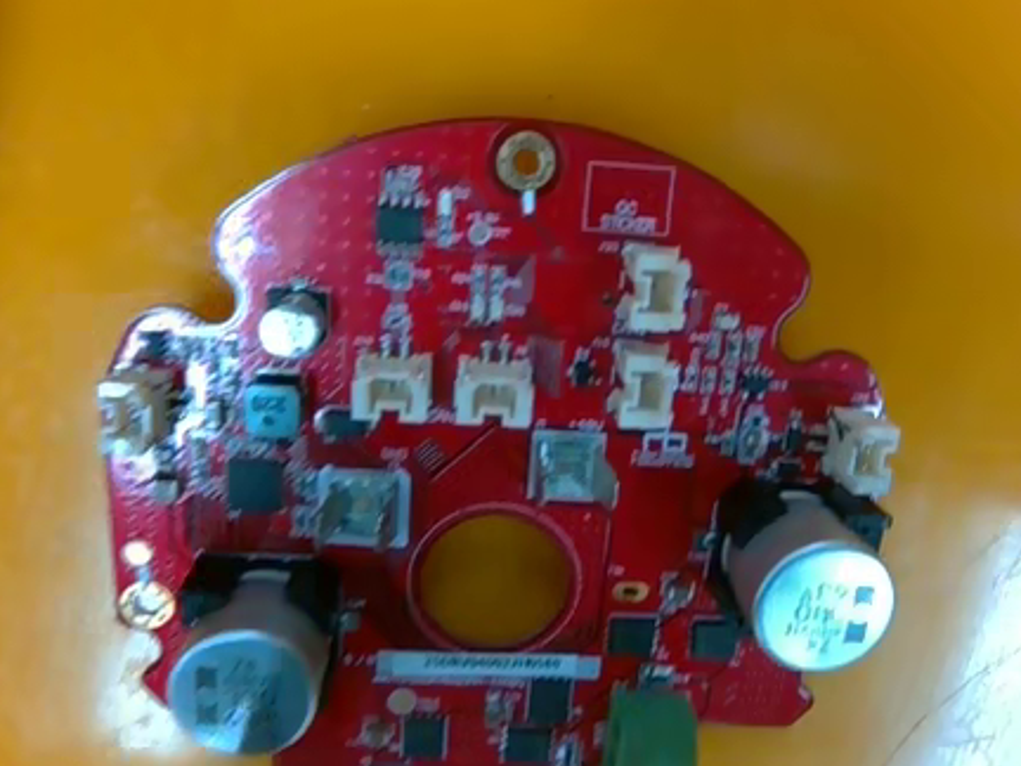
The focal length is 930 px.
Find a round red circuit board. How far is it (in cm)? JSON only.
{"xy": [485, 492], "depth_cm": 11.0}
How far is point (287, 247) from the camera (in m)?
0.100
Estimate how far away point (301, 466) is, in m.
0.107
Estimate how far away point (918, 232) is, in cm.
11.8
